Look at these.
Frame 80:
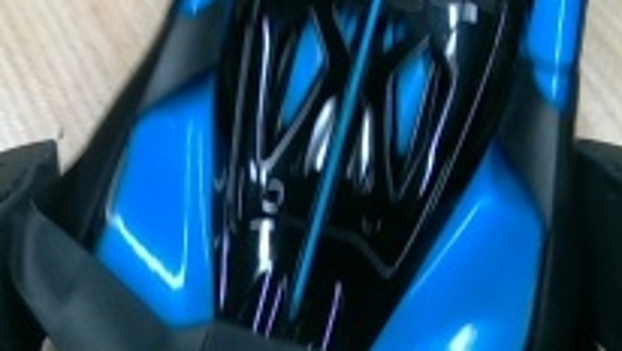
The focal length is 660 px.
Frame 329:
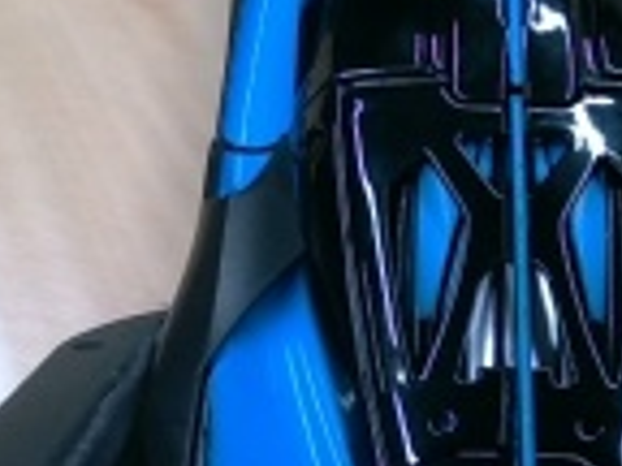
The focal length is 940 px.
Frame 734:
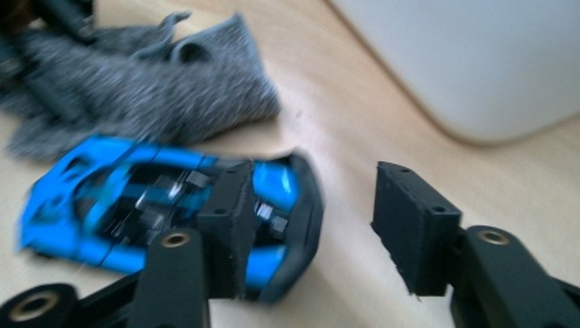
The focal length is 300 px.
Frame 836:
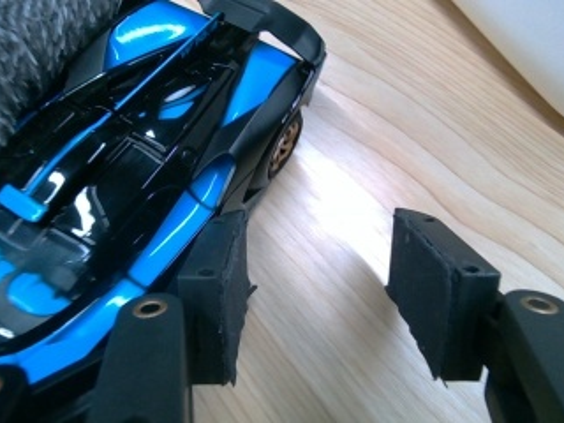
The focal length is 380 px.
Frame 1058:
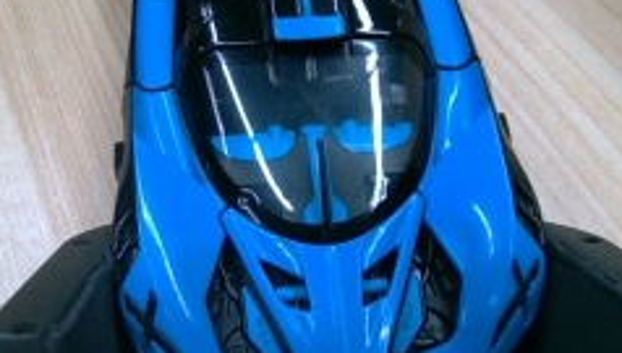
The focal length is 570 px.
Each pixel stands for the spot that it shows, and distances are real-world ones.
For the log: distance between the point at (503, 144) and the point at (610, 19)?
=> 8.2 centimeters.
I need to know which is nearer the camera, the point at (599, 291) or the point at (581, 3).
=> The point at (599, 291).
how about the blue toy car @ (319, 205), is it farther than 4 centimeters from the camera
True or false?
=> True.
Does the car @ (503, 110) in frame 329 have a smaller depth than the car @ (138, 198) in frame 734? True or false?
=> True.
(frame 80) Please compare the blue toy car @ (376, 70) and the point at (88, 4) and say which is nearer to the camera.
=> The blue toy car @ (376, 70).
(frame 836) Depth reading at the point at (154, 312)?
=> 6.4 centimeters.
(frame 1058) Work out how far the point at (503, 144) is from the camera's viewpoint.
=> 8.5 centimeters.
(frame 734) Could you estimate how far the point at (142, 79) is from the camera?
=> 16.3 centimeters.
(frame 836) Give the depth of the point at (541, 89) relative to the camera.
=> 14.2 centimeters.
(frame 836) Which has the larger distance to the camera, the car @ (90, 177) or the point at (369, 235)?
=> The point at (369, 235).
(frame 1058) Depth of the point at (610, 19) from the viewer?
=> 14.5 centimeters.
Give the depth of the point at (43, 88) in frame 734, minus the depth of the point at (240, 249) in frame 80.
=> 7.7 centimeters.
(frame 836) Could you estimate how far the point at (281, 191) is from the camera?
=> 12.6 centimeters.
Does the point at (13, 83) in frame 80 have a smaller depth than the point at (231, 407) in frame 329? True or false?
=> False.
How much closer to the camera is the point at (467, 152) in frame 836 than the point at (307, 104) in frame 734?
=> 6.0 centimeters.
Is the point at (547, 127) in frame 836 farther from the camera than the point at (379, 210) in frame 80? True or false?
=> True.
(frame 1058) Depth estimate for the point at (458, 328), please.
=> 7.5 centimeters.
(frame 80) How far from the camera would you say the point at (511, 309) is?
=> 7.6 centimeters.
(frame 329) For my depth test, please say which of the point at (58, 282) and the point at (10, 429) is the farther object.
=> The point at (58, 282).
